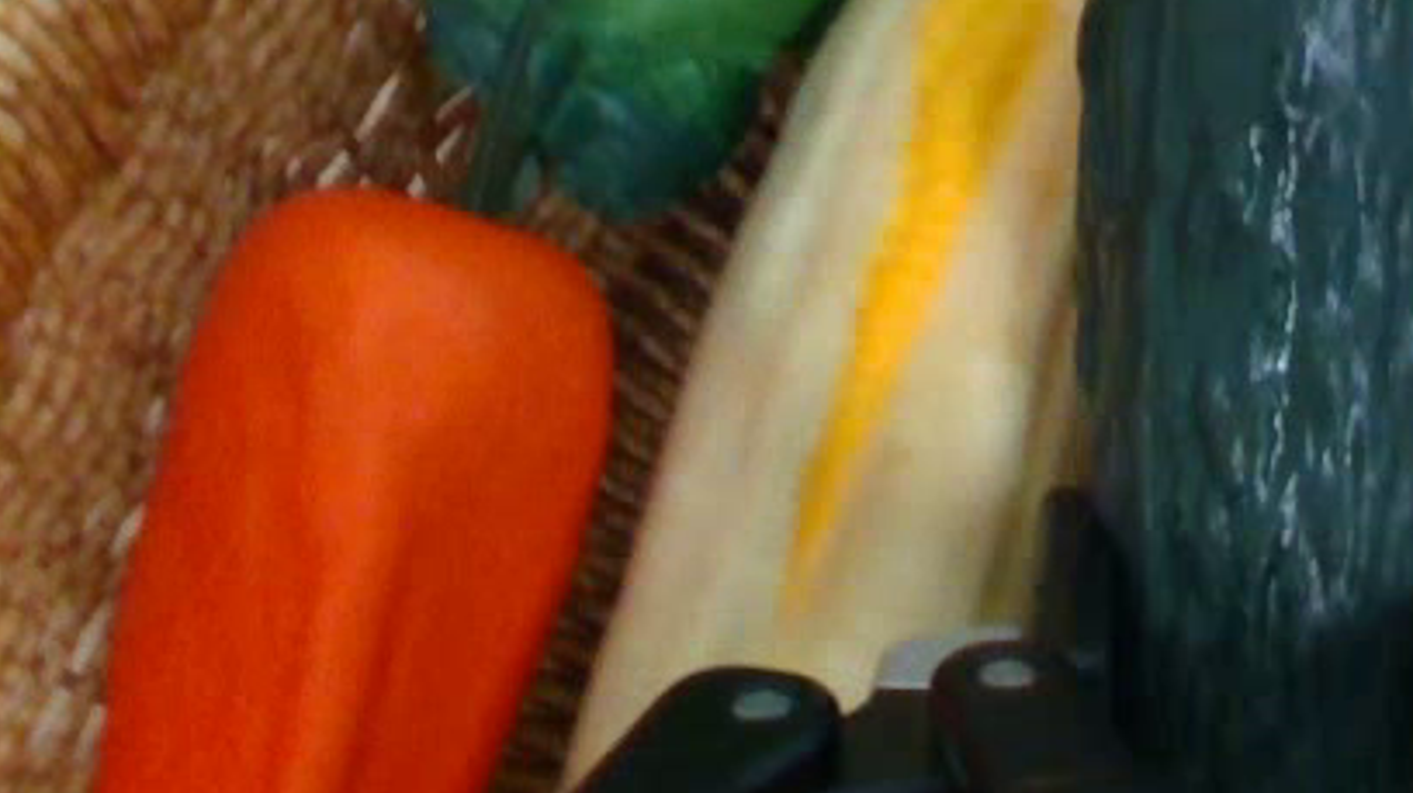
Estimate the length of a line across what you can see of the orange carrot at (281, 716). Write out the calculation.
Physical size ≈ 4.0 cm
Endpoints: (108, 667), (487, 775)
Size in the image = √((487 − 108)² + (775 − 667)²) = 394 px
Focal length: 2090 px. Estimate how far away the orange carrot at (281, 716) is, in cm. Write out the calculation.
Distance = focal length × physical size ÷ size in the image = 2090 × 4.0 ÷ 394 = 21.2 cm
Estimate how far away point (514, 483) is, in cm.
21.6
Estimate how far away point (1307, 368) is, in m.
0.167
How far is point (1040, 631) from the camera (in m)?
0.165
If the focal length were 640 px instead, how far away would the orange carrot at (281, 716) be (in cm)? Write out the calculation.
Distance = focal length × physical size ÷ size in the image = 640 × 4.0 ÷ 394 = 6.5 cm
